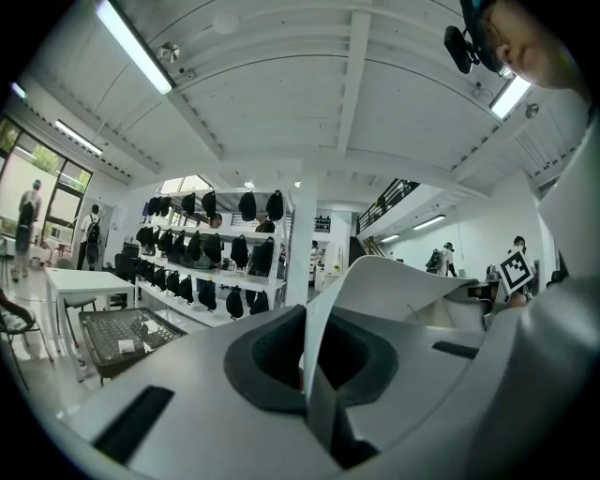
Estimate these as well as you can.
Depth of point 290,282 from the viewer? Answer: Measured from the camera, point 290,282 is 58.7 inches away.
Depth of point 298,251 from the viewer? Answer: Measured from the camera, point 298,251 is 61.6 inches away.
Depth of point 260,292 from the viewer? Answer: Measured from the camera, point 260,292 is 42.7 inches away.
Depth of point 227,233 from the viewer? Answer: Measured from the camera, point 227,233 is 44.6 inches away.
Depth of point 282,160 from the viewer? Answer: Measured from the camera, point 282,160 is 72.8 inches away.
